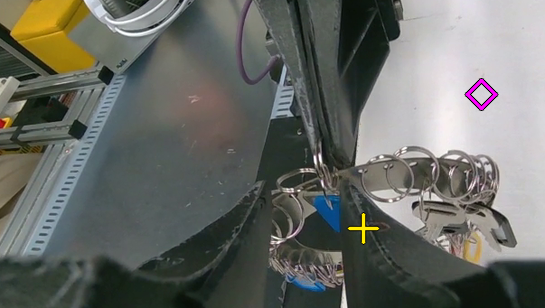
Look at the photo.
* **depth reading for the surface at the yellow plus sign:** 95 mm
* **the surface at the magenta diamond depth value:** 418 mm
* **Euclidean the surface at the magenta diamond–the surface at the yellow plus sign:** 396 mm
